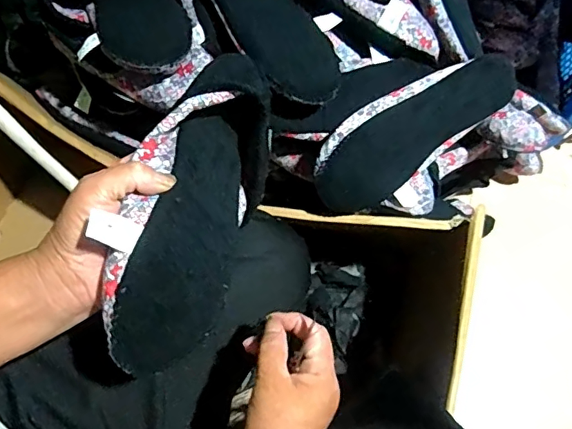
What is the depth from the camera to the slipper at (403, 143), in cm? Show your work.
Edge pixels: (322, 201), (504, 58)
Physical span across the view ~ 27.6 cm
Apparent span = sqrt((504 - 322)**2 + (201 - 58)**2) = 231 px
Focal length ~ 500 px
Distance from the camera = focal length * physical span / apparent span = 500 * 27.6 / 231 = 59.7 cm
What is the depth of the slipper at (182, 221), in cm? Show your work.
Edge pixels: (232, 53), (144, 372)
Physical span across the view ~ 25.0 cm
Apparent span = sqrt((232 - 144)**2 + (372 - 53)**2) = 331 px
Distance from the camera = focal length * physical span / apparent span = 500 * 25.0 / 331 = 37.8 cm
